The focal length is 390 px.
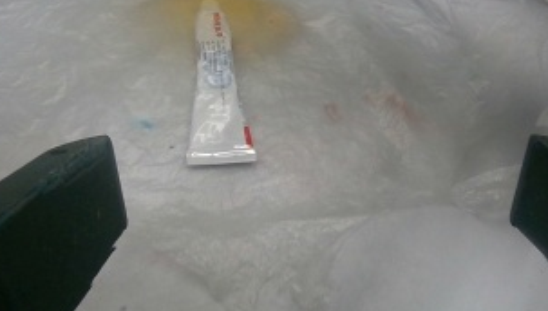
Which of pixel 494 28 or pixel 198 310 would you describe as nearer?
pixel 198 310

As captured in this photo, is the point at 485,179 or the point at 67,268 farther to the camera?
the point at 485,179

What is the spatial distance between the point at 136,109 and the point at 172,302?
11.1 cm

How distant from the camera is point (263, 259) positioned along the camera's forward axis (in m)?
0.169

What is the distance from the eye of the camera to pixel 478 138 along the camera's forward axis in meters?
0.225

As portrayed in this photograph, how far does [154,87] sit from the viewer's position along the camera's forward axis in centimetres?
23.3

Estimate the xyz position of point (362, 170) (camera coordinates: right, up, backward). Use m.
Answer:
(0.047, -0.008, -0.205)

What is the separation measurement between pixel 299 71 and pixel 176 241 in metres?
0.136

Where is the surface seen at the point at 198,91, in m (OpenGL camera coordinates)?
(-0.042, 0.035, -0.222)

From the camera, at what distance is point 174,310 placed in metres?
0.153

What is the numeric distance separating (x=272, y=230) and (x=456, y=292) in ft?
0.284

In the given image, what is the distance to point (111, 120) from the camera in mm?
214

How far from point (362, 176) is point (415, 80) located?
0.095m

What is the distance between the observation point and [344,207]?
190 mm

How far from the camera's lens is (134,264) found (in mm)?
164

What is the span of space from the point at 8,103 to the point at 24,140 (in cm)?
2.9

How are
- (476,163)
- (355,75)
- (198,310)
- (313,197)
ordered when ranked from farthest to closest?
(355,75) → (476,163) → (313,197) → (198,310)

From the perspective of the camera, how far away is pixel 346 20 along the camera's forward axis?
29.8cm

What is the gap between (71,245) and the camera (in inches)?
2.70

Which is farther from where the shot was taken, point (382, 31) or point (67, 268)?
point (382, 31)

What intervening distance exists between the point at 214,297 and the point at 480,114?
192mm

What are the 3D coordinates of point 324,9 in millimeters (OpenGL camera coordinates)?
(39, 112, -305)

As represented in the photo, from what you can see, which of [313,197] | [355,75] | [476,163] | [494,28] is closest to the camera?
[313,197]
